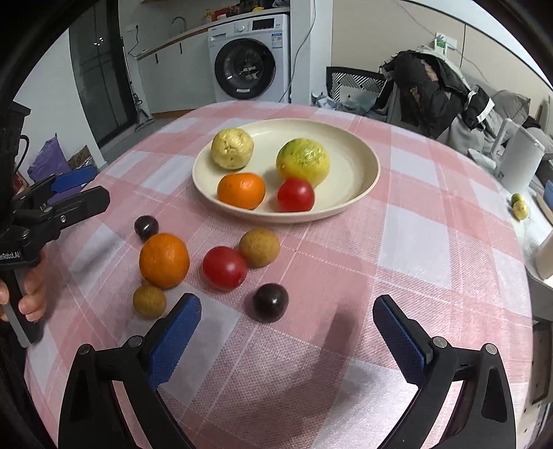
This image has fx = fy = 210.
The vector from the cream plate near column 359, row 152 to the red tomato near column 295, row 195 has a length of 13cm.
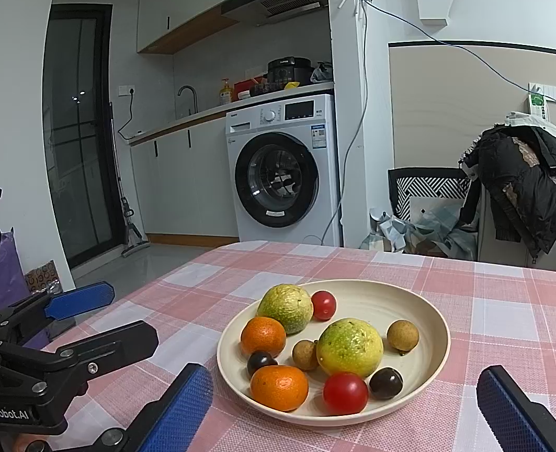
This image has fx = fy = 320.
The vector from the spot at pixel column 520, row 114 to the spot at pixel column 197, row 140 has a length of 187cm.
